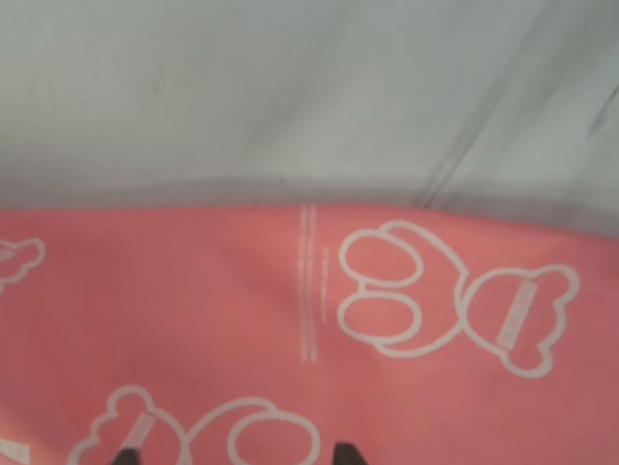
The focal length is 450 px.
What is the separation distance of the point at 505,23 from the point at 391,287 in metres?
0.09

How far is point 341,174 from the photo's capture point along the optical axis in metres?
0.16

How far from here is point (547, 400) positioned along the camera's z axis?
160 mm

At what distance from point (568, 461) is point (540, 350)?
0.104 feet

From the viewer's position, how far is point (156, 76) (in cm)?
15.3

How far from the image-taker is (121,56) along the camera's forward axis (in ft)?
0.50

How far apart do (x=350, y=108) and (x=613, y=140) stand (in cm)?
8.5

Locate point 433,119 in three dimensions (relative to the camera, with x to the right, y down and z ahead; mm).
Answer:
(40, -36, 161)

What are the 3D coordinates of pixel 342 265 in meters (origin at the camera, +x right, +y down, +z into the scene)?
(0.010, 0.010, 0.154)

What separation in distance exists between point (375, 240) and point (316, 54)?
6.2 cm

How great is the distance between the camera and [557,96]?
6.39 inches

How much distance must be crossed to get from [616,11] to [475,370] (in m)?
0.12

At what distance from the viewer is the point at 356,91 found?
6.23 inches

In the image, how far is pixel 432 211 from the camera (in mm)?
158

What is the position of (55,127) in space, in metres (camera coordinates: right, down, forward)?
(-0.094, -0.036, 0.153)

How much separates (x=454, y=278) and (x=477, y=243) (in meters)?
0.01

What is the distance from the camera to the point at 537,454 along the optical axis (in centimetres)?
15.9

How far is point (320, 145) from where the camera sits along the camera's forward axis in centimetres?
16.0
